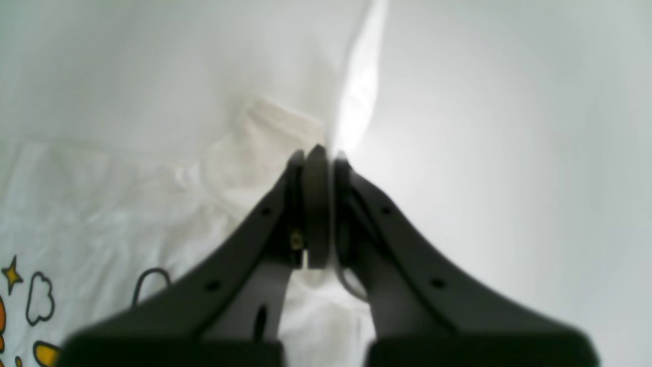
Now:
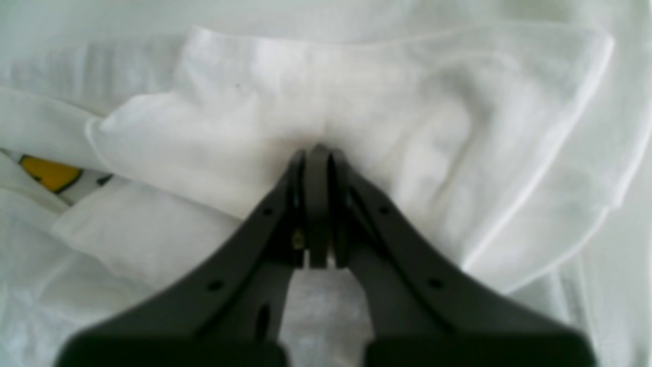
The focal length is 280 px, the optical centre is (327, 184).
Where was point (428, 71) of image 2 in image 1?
hidden
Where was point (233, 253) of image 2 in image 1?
on the gripper
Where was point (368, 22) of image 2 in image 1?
hidden
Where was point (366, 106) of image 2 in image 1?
out of view
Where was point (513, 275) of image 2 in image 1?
out of view
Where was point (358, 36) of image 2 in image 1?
hidden
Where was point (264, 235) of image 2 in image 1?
on the gripper
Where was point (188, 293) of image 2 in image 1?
on the gripper
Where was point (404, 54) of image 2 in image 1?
hidden
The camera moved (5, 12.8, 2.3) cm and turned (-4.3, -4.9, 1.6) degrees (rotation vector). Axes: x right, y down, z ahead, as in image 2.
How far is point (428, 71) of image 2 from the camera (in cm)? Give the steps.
Same point in image 1: hidden, so can't triangulate
Estimated depth ≈ 12.9 cm
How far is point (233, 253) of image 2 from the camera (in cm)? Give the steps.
Same point in image 1: it moves with the camera, so can't triangulate
Estimated depth ≈ 6.8 cm
